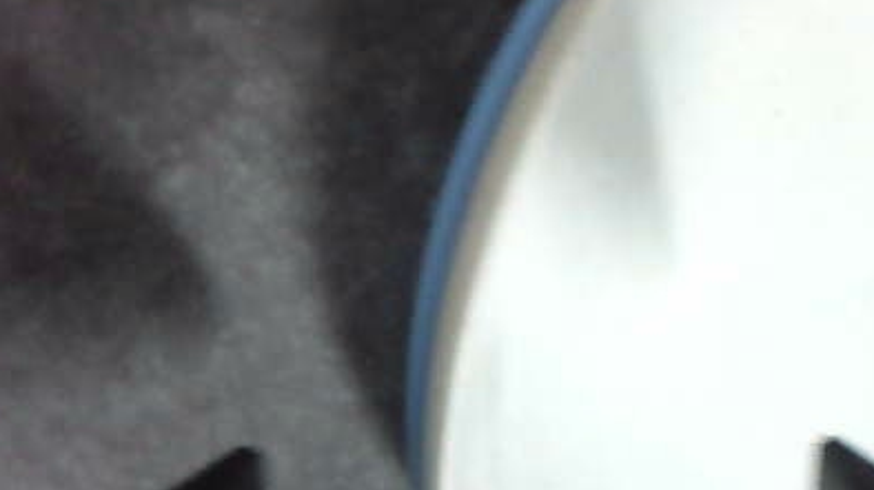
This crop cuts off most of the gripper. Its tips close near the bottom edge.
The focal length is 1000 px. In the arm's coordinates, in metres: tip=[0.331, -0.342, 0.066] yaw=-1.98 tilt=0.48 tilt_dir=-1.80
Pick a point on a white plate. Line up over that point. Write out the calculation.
White plate: pixel (837, 207)
Where the gripper would land: (463, 386)
Gap right in the picture ~ 0.072 m
Gap up in the picture ~ 0.017 m
Picture right, in the arm's axes = (cos(yaw), sin(yaw)) = (cos(-1.98), sin(-1.98)) = (-0.398, -0.917)
Picture up, in the arm's axes = (-sin(yaw), cos(yaw)) = (0.917, -0.398)
Move = gap right * picture right + gap up * picture up = 0.072 * (-0.398, -0.917) + 0.017 * (0.917, -0.398) = (-0.013, -0.073) m
New position = tip + move = (0.331, -0.342) + (-0.013, -0.073) = (0.318, -0.415) m
Distance to move = sqrt((-0.013)**2 + (-0.073)**2) = 0.074 m
Lined up before the move (within 0.02 m)? 0.074 >= 0.02, so no
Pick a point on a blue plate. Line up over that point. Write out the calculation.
Blue plate: pixel (482, 143)
Where the gripper would land: (463, 386)
Gap right in the picture ~ -0.002 m
Gap up in the picture ~ 0.038 m
Picture right, in the arm's axes = (cos(yaw), sin(yaw)) = (cos(-1.98), sin(-1.98)) = (-0.398, -0.917)
Picture up, in the arm's axes = (-sin(yaw), cos(yaw)) = (0.917, -0.398)
Move = gap right * picture right + gap up * picture up = -0.002 * (-0.398, -0.917) + 0.038 * (0.917, -0.398) = (0.036, -0.013) m
New position = tip + move = (0.331, -0.342) + (0.036, -0.013) = (0.367, -0.355) m
Distance to move = sqrt(0.036**2 + (-0.013)**2) = 0.038 m
Lined up before the move (within 0.02 m)? 0.038 >= 0.02, so no
